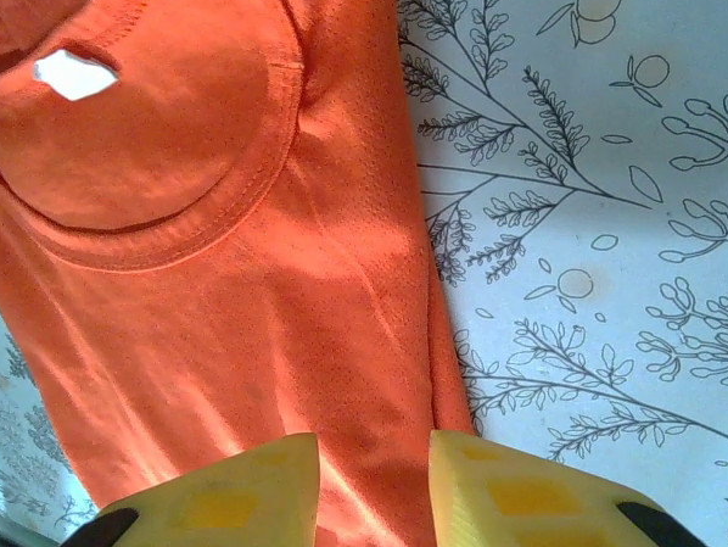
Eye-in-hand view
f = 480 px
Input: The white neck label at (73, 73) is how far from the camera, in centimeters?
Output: 15.3
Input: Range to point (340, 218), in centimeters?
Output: 13.6
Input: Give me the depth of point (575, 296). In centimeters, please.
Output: 13.2
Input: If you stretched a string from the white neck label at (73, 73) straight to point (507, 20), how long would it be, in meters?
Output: 0.135
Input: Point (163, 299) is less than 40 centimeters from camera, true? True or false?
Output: true
